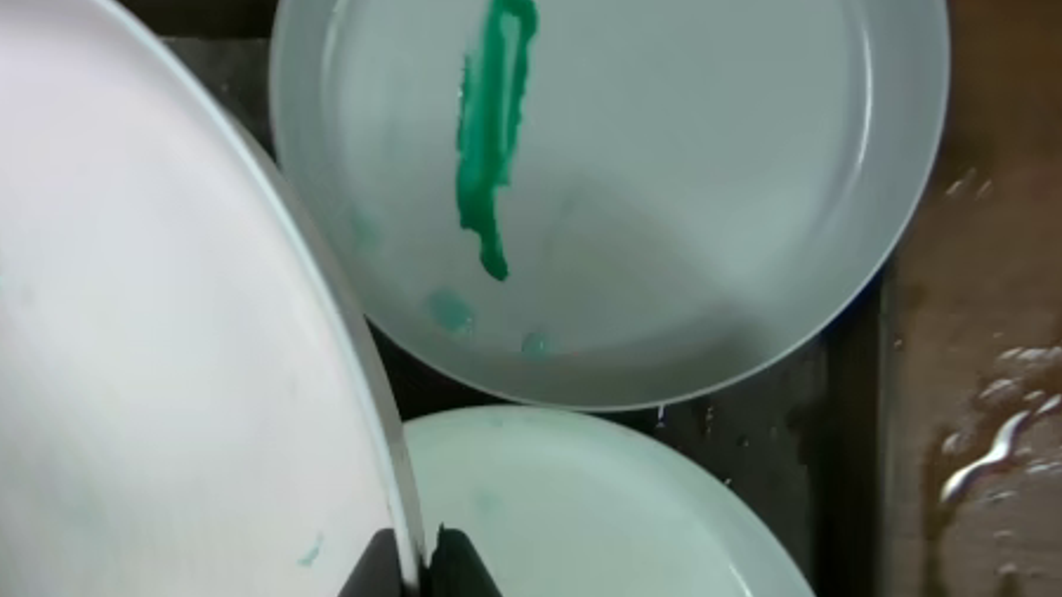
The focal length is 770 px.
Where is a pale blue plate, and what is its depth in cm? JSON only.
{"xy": [617, 123], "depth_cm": 23.5}
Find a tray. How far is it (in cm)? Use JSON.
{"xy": [848, 463], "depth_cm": 23.4}
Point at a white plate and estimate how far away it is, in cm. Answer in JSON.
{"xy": [29, 336], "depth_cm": 12.5}
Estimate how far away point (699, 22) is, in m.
0.230
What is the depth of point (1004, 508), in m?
0.232
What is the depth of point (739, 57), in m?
0.230
